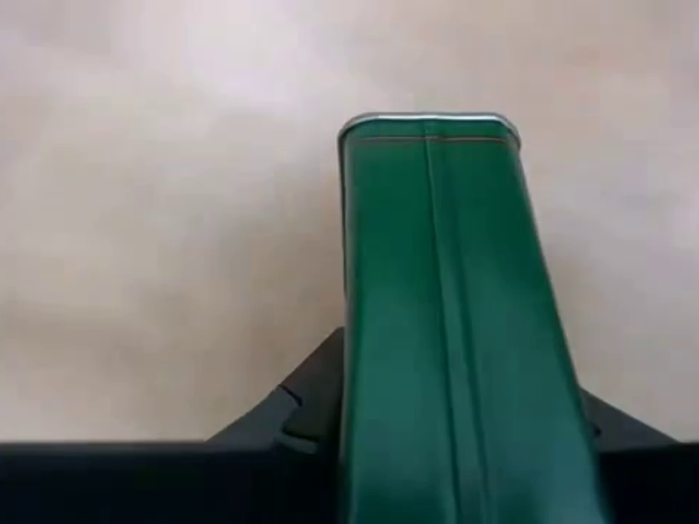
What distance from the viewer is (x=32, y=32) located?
0.407 ft

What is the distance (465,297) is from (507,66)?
83 millimetres

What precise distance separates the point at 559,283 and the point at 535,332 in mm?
74

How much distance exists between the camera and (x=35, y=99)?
0.414 feet

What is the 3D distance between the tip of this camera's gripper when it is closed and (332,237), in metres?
0.04

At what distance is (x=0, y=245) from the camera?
0.13 meters

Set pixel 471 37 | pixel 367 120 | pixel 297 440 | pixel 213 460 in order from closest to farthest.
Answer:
pixel 213 460 → pixel 297 440 → pixel 367 120 → pixel 471 37

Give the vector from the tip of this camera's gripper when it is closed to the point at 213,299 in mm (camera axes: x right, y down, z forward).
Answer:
(-52, -8, 23)

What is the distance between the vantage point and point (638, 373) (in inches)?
5.07

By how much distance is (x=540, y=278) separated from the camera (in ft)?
0.21

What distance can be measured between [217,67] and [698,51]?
0.410ft

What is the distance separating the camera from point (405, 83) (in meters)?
0.12

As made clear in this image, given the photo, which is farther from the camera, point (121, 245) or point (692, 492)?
point (121, 245)

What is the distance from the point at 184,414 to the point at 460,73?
121 mm

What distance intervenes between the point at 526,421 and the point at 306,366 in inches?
1.58

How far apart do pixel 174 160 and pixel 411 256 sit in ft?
0.28

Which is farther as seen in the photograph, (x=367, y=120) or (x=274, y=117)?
(x=274, y=117)

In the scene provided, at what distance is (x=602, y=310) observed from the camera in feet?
0.42

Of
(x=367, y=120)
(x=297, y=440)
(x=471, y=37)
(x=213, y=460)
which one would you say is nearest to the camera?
(x=213, y=460)

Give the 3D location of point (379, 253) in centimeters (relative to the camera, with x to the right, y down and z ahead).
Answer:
(0.4, -0.1, 6.7)

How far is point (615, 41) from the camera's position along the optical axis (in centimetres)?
11.8

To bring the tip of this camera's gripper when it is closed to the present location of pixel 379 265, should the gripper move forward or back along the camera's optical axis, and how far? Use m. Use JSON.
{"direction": "back", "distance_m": 0.043}

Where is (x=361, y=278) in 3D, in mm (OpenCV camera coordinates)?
(2, 2, 65)

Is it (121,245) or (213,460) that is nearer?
(213,460)

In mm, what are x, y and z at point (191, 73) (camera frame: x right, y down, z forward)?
(-41, -49, 124)

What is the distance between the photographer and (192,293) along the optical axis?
13.1 centimetres

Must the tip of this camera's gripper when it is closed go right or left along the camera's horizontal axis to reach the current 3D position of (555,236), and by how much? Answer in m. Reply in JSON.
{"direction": "right", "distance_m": 0.041}
